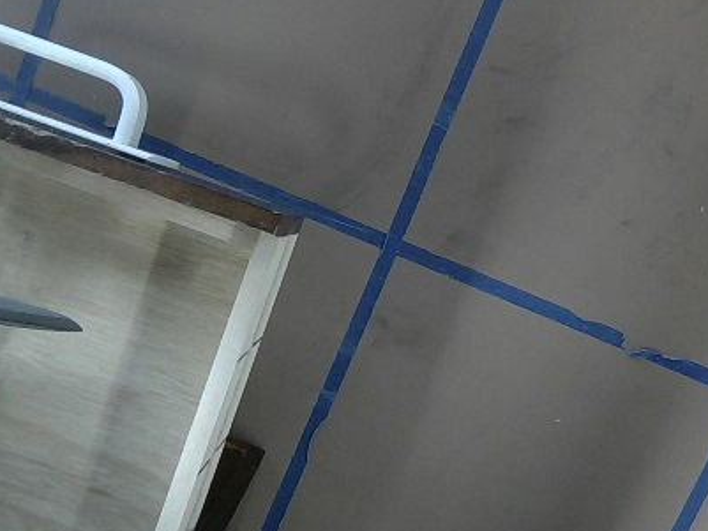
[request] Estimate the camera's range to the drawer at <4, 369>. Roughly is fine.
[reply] 0.41 m
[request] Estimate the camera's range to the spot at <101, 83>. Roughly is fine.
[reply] 0.50 m
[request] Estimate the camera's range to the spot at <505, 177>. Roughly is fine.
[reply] 0.49 m
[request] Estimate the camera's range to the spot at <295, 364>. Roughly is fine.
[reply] 0.52 m
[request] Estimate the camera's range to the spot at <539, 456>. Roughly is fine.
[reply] 0.51 m
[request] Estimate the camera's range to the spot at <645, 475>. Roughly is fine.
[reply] 0.51 m
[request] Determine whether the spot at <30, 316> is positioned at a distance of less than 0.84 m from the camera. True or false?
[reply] True
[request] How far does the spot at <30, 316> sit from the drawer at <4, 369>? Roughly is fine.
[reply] 0.07 m
